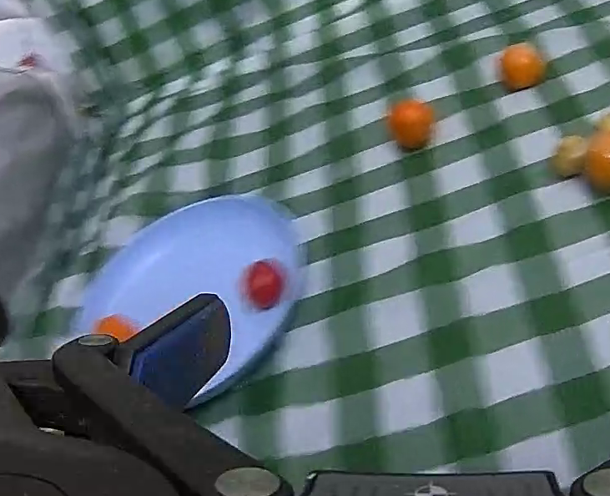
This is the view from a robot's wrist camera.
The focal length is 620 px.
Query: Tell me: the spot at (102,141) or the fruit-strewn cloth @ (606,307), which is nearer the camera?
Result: fruit-strewn cloth @ (606,307)
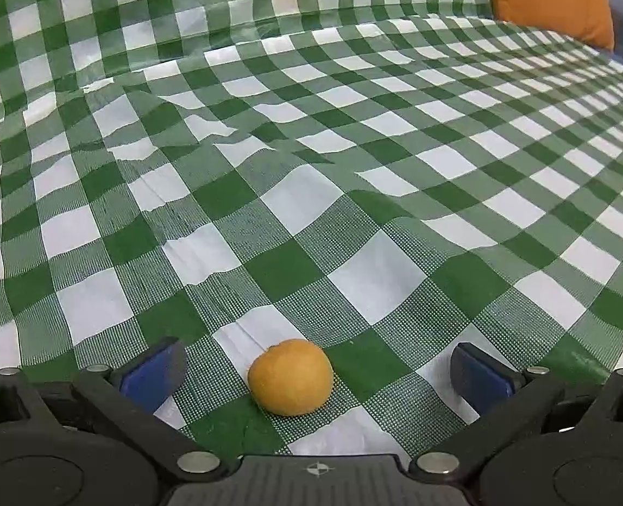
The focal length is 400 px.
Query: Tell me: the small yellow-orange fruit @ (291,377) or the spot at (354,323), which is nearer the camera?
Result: small yellow-orange fruit @ (291,377)
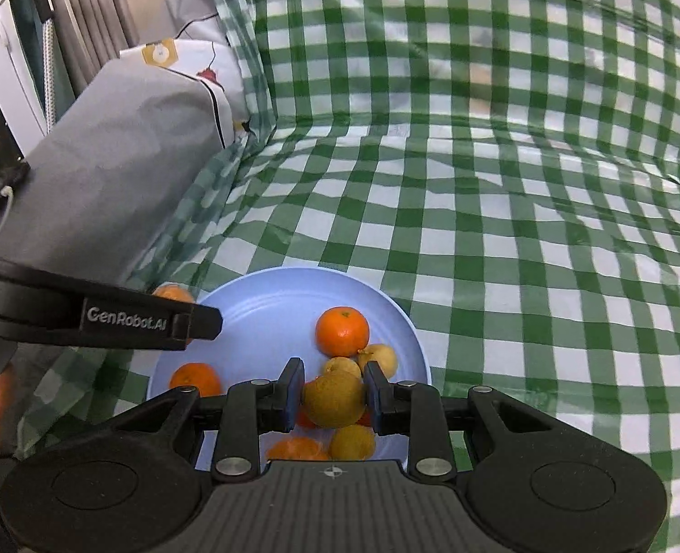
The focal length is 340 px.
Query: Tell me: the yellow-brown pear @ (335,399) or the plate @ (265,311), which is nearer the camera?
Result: yellow-brown pear
